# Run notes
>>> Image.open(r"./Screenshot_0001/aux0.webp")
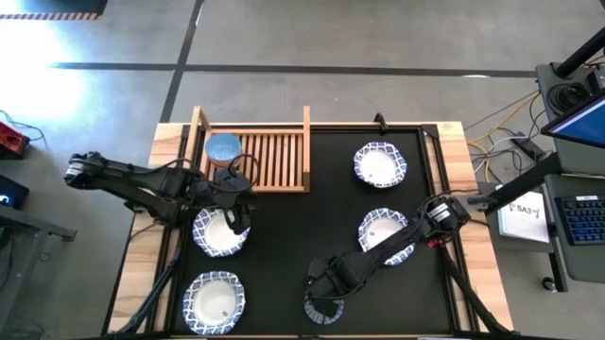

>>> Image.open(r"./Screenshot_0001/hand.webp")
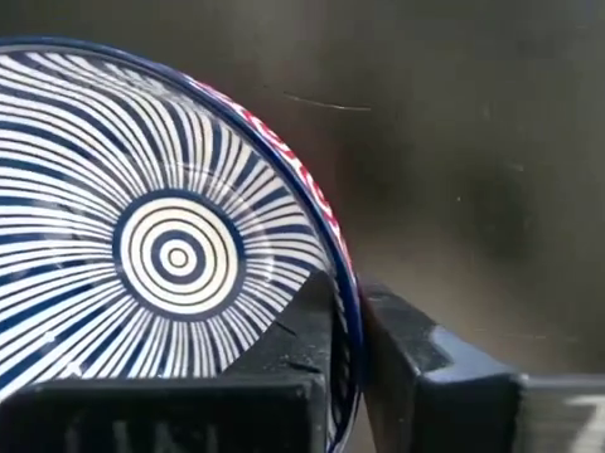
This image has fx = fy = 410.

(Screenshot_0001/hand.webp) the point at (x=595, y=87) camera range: 11.6 centimeters
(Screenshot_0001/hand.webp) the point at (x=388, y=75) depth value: 12.3 centimeters
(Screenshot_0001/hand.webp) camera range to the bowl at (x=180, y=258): 13.6 centimeters
